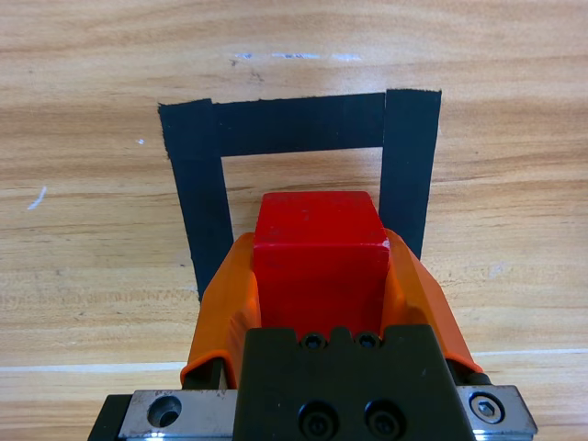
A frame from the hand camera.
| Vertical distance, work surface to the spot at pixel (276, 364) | 0.084 meters |
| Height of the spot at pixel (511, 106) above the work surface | 0.000 meters |
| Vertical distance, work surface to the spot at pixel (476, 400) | 0.087 meters |
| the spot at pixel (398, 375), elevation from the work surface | 0.088 meters |
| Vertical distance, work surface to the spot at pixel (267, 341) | 0.078 meters |
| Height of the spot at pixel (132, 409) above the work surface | 0.087 meters |
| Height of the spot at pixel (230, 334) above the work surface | 0.067 meters |
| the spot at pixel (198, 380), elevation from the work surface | 0.078 meters |
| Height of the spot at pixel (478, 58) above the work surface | 0.000 meters |
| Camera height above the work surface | 0.136 meters |
